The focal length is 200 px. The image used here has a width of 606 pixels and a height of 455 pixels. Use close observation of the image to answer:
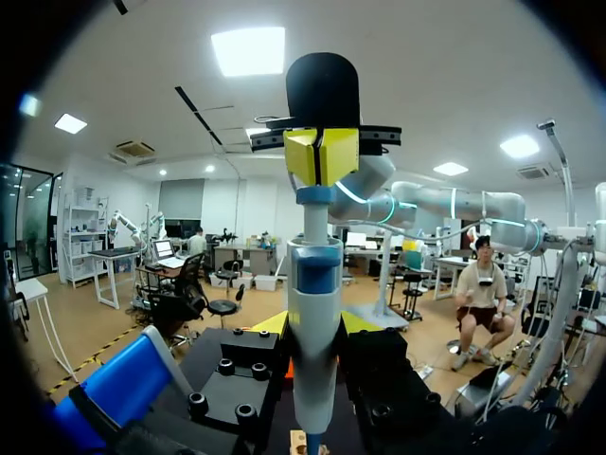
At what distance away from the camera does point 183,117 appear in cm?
191.7

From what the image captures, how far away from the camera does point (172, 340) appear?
1475mm

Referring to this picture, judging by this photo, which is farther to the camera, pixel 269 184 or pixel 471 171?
pixel 269 184

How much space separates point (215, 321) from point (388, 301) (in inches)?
110.02

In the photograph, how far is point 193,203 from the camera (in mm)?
5003

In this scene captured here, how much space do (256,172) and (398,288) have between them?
426.6 cm

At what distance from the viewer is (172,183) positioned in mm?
4850

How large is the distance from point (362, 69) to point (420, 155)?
2.39m

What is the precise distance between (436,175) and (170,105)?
5354 millimetres

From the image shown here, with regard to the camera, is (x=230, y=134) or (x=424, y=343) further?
(x=230, y=134)

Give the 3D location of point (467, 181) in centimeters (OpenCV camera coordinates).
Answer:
(408.7, -147.0, 399.9)

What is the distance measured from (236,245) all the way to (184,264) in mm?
3014

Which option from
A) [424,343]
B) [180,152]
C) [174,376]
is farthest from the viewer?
[180,152]

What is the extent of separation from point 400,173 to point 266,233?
330.4cm

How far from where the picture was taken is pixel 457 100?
134.9 cm

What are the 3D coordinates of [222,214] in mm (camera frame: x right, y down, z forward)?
(-2428, -609, 5053)

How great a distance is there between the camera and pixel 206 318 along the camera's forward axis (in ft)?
7.11

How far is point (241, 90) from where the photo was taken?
163.7 centimetres

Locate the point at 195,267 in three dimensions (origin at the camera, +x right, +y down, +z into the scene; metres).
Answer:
(-1.027, 0.269, 1.538)

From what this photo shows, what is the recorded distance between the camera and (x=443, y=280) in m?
4.13

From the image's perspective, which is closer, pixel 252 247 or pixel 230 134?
pixel 230 134

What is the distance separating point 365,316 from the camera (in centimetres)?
238.6

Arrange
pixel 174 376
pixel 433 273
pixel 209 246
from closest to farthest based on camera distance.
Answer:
pixel 174 376 → pixel 433 273 → pixel 209 246
